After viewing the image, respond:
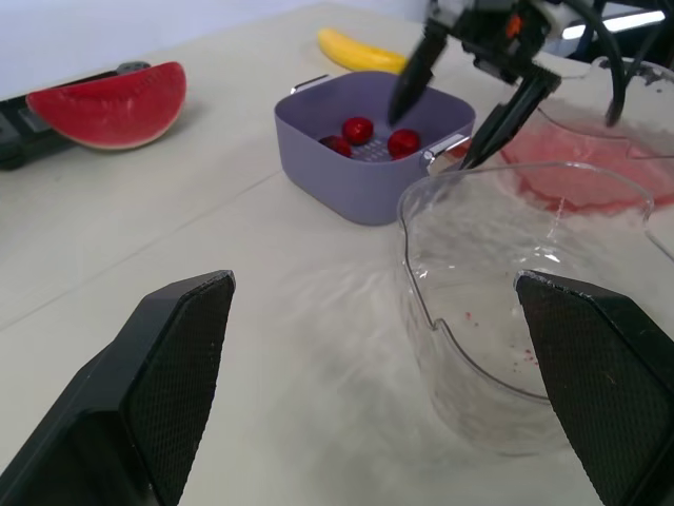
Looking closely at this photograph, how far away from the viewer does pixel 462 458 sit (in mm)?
209

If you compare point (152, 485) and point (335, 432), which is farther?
point (335, 432)

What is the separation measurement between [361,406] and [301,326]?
2.56 inches

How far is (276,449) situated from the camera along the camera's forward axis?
0.211 meters

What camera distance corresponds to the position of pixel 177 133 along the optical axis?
449 millimetres

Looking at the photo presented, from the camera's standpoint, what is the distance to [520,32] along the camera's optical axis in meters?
0.250

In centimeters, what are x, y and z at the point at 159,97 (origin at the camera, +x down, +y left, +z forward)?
(-16.1, 18.4, 42.3)

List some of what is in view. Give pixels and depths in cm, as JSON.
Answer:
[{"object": "cherries", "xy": [357, 131], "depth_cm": 41.3}, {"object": "purple colander", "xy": [349, 179], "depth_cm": 31.2}]

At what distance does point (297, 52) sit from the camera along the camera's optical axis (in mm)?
632

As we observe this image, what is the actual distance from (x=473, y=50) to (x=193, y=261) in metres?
0.243

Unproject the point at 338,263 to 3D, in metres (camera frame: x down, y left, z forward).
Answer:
(0.007, 0.000, 0.304)

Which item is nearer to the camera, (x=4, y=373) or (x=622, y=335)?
(x=622, y=335)

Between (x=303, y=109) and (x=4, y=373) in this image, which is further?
(x=303, y=109)

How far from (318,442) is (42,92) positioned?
39.8 centimetres

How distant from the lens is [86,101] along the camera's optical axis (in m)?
0.395

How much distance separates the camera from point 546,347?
0.089 m

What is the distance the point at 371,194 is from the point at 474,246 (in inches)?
3.44

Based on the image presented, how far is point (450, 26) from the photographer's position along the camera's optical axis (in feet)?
0.865
